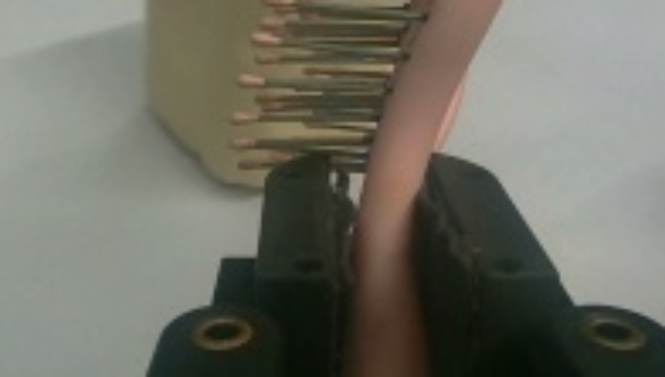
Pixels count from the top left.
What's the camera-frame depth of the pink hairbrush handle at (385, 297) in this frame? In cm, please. 8.8 cm
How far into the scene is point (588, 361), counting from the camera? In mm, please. 66 mm
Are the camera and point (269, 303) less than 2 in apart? no
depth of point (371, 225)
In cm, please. 8.9 cm
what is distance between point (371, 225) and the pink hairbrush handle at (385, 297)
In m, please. 0.009 m
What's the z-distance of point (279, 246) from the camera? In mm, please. 82 mm
